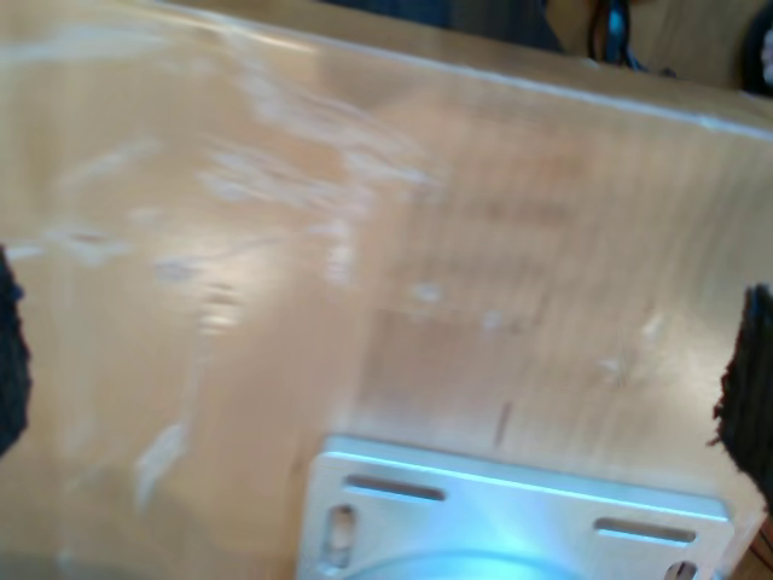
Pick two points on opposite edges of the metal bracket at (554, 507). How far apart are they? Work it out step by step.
Actual size: about 12.9 cm
Endpoints: (306, 507), (727, 507)
Size in the image = 727 - 306 = 421 px
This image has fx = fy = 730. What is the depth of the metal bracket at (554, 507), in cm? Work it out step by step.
Distance from the camera = focal length * actual size / size in the image = 730 * 12.9 / 421 = 22.4 cm
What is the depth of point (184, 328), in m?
0.209
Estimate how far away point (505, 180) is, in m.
0.186
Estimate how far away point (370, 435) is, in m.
0.222
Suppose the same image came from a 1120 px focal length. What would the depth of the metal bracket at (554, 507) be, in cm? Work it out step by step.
Distance from the camera = focal length * actual size / size in the image = 1120 * 12.9 / 421 = 34.3 cm
